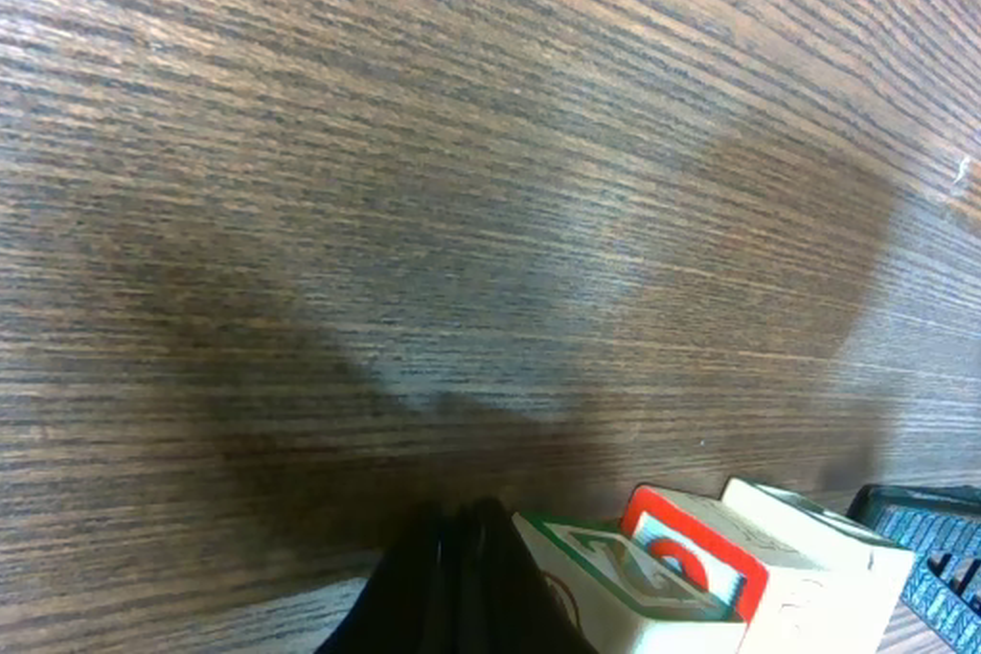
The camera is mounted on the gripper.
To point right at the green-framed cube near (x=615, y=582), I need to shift 2.4 centimeters right and 0.6 centimeters down.
